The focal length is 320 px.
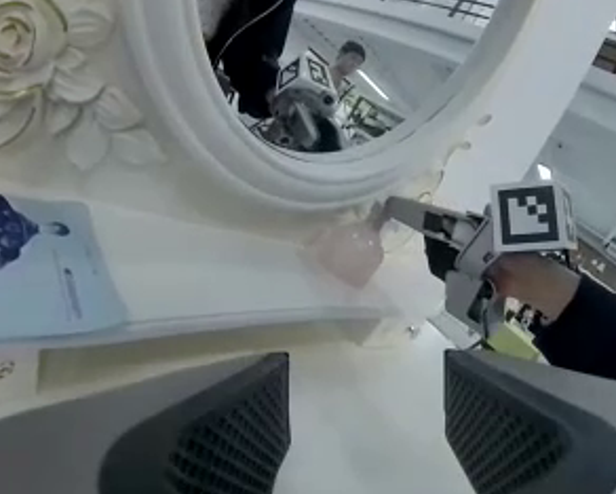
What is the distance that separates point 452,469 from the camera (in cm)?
32.2

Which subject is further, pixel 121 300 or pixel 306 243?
pixel 306 243

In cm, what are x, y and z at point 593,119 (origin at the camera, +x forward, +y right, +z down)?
(193.6, 248.9, -106.8)

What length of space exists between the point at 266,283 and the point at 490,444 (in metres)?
0.243

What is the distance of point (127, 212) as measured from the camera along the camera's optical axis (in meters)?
0.251

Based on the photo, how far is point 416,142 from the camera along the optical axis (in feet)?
1.363

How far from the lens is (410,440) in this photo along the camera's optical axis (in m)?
0.341

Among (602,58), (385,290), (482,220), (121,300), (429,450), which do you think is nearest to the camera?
(121,300)

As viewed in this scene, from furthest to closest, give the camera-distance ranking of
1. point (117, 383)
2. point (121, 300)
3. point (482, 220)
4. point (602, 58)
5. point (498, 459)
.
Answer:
point (602, 58), point (482, 220), point (117, 383), point (121, 300), point (498, 459)

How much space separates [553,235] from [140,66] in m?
0.342

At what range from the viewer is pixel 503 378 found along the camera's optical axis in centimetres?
8.2

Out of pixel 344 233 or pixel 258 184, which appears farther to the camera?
pixel 344 233

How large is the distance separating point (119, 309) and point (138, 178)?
0.371ft

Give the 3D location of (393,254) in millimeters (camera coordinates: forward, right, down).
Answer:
(553, 150, 15)

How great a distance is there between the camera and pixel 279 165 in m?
0.305

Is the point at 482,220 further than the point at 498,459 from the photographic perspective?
Yes

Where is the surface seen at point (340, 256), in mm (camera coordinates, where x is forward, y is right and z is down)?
(401, 40, 12)

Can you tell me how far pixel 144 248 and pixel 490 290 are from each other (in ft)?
0.998

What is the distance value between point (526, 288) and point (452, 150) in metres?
0.276

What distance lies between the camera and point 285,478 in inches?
9.51

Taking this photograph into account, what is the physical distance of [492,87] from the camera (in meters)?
0.398

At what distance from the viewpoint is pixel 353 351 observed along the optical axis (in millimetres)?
442

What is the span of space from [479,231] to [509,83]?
0.350 m
